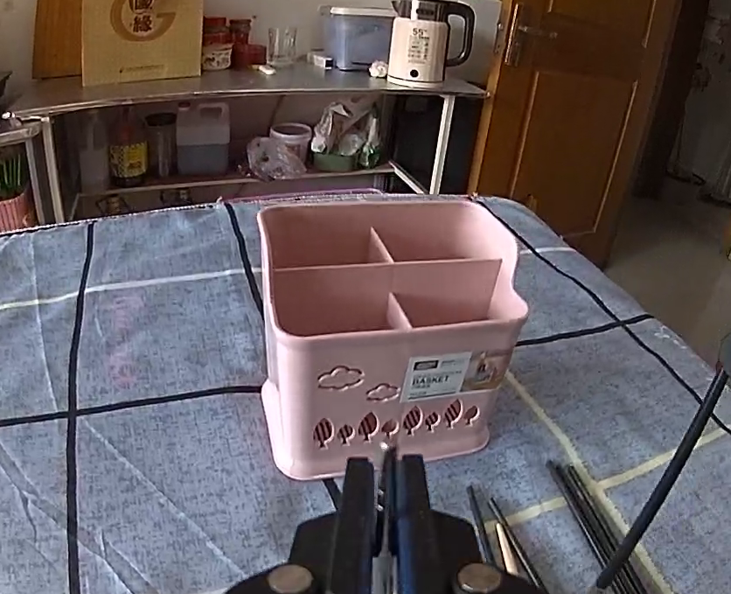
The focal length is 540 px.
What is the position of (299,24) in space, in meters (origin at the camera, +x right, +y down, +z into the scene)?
(-0.207, -0.845, 1.504)

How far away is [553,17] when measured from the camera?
1.32 m

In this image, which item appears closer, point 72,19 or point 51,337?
point 51,337

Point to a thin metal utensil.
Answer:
[385,573]

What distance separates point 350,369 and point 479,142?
1.33m

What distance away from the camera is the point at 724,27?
2702 millimetres

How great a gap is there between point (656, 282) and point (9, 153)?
7.921 feet

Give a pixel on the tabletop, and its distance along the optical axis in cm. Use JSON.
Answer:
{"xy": [39, 477], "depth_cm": 28.7}

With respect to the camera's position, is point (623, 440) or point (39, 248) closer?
point (623, 440)

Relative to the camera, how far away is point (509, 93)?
1.40m

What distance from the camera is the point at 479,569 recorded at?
0.256ft

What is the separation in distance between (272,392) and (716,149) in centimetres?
400.9

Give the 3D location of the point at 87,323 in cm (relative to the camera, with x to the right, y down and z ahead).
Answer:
(-24.2, 2.0, 42.4)

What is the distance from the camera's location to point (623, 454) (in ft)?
1.17

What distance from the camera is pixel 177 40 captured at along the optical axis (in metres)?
1.19

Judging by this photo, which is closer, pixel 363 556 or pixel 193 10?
pixel 363 556

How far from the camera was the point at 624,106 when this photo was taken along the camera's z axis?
1647mm

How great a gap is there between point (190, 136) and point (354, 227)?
128.8 centimetres

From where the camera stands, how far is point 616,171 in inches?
71.40
